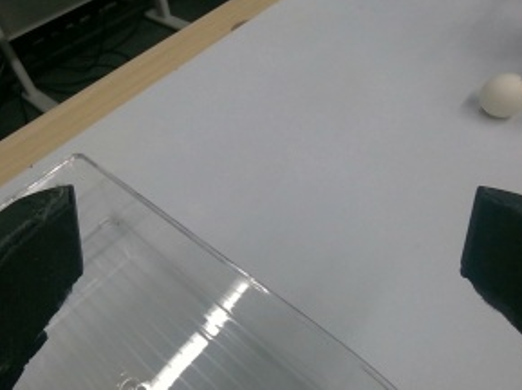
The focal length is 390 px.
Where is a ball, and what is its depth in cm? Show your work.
Pixel: (506, 94)
Opposite edges: (496, 77), (512, 115)
Size in pixels = sqrt((512 - 496)^2 + (115 - 77)^2) = 41 px
Actual size ≈ 3.8 cm
Distance = focal length * actual size / size in pixels = 390 * 3.8 / 41 = 36.1 cm
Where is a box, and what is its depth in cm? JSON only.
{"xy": [197, 316], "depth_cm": 27.9}
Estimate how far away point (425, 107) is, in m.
0.397
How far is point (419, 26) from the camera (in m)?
0.493
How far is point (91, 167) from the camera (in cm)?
29.5
